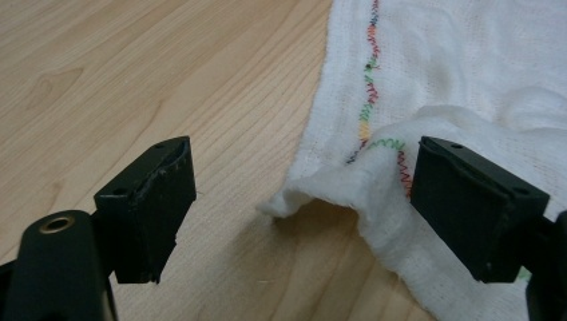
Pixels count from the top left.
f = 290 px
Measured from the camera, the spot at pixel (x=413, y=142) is 0.104 m away.
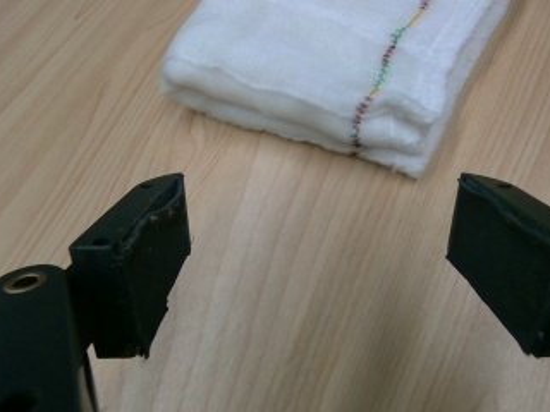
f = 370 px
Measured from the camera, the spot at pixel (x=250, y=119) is 0.177 m away.
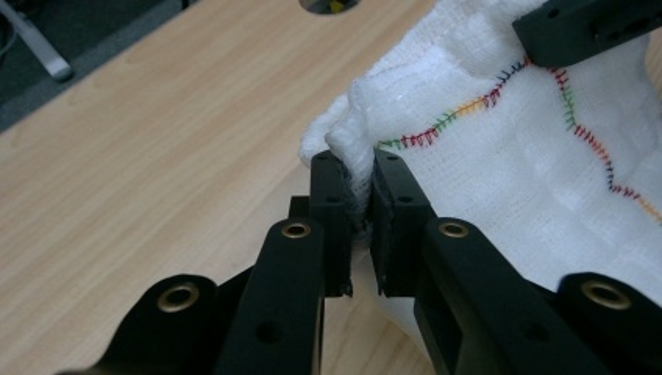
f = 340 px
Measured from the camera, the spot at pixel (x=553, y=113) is 0.123 m away.
